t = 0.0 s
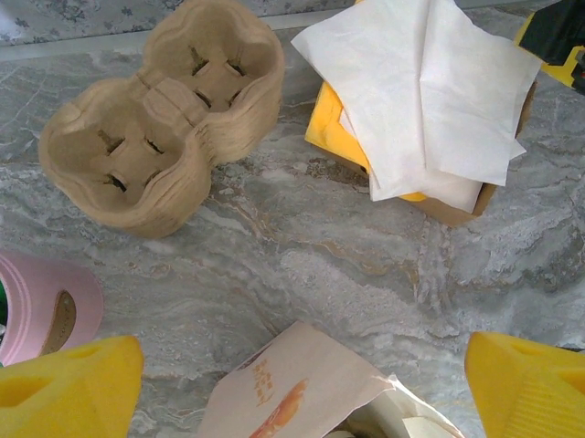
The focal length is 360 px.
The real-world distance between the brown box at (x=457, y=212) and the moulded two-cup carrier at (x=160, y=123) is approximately 321 mm.
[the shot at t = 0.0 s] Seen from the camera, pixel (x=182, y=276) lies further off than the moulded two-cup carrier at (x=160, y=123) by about 105 mm.
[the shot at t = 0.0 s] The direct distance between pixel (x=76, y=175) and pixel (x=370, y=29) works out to 346 mm.
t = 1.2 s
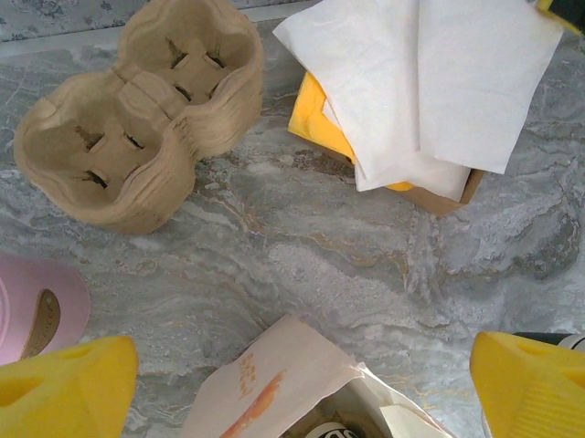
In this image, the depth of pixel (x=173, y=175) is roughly 302 mm.
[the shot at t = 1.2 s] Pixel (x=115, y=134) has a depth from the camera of 315 mm.
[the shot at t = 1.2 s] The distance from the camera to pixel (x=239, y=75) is 294 mm.
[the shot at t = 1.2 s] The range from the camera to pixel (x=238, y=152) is 427 mm.
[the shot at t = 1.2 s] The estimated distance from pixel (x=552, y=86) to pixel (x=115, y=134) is 576 mm.
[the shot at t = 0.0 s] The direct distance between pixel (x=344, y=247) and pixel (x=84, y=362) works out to 365 mm.
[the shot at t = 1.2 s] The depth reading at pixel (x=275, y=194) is 423 mm.
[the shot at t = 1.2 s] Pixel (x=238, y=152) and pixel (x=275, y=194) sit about 68 mm from each other.
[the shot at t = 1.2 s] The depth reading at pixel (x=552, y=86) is 511 mm.
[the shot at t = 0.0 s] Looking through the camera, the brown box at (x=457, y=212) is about 404 mm away.
